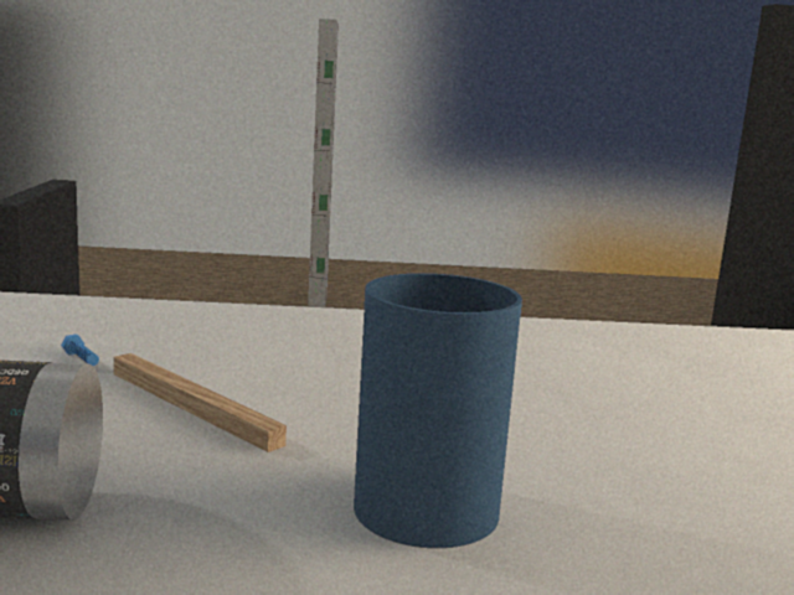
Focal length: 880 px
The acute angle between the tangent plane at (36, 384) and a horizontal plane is 23°.
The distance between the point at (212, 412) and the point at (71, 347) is 0.14 meters.
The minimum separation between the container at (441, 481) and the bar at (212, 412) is 0.06 meters.
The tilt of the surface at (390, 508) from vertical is 0°.
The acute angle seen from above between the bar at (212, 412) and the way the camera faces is 49°.
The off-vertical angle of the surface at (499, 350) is 0°.
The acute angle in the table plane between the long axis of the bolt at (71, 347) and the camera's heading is 40°.
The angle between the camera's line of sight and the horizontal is 15°.
